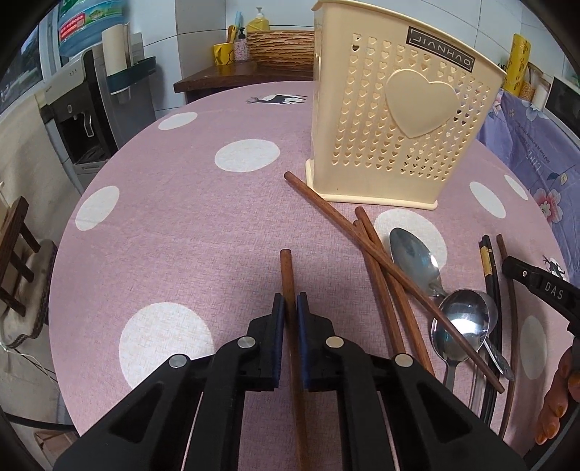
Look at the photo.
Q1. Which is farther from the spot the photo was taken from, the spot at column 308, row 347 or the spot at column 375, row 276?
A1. the spot at column 375, row 276

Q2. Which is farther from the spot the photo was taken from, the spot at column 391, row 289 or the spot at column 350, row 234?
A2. the spot at column 350, row 234

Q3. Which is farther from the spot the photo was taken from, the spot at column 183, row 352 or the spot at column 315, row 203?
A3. the spot at column 315, row 203

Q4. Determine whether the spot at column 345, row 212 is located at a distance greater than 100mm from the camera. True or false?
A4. true

